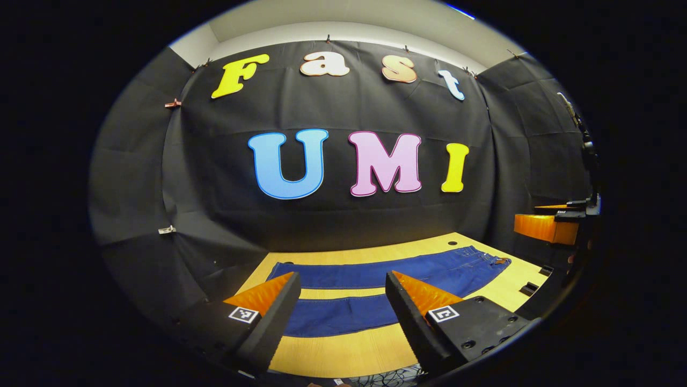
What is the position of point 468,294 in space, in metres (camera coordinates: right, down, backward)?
(0.372, 0.327, -0.325)

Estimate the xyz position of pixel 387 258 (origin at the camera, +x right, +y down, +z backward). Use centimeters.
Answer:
(19.5, 30.5, -68.5)

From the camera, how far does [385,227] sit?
0.762m

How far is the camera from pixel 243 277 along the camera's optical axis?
0.671m

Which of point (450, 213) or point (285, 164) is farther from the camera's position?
point (450, 213)

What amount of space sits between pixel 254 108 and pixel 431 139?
2.646 feet

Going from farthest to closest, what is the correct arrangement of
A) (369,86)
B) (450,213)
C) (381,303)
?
(450,213) > (369,86) > (381,303)

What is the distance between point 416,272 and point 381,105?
2.545ft

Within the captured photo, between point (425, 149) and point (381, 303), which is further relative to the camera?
point (425, 149)

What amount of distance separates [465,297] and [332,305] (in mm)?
396

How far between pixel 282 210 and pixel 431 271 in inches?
25.54

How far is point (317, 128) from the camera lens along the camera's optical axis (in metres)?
0.614

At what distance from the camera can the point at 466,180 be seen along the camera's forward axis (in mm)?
743

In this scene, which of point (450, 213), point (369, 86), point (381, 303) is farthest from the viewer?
point (450, 213)

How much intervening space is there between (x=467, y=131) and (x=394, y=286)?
0.985 meters

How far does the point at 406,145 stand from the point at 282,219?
0.638 meters

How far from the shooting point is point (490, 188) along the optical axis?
2.536 feet

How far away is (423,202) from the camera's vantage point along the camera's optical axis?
741mm

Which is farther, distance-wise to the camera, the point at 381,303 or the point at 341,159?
the point at 341,159

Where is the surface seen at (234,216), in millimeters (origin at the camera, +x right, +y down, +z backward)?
(-491, 100, -666)

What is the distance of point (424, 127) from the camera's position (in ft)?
2.176

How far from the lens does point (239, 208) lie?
0.657m

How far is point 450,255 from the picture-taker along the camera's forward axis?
596 mm
